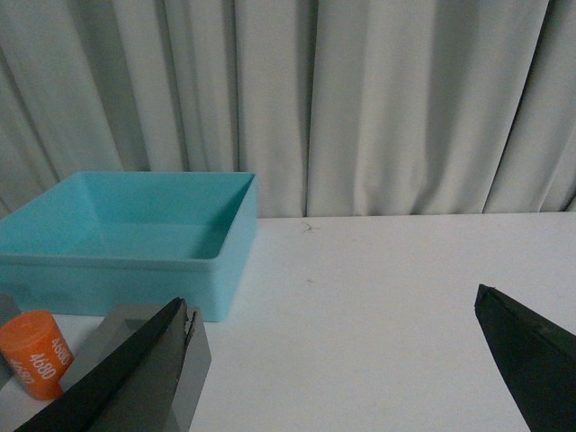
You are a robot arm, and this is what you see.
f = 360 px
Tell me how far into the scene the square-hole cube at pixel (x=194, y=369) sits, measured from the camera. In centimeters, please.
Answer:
Roughly 34.9 cm.
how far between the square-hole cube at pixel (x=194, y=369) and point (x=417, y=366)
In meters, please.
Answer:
Roughly 0.235 m.
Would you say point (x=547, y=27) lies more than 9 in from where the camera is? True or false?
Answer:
true
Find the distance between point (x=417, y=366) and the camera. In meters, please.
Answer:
Around 0.388 m.
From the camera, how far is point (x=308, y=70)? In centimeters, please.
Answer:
It's about 53.0 cm away.
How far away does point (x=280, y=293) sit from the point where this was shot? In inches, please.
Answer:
19.3 in.
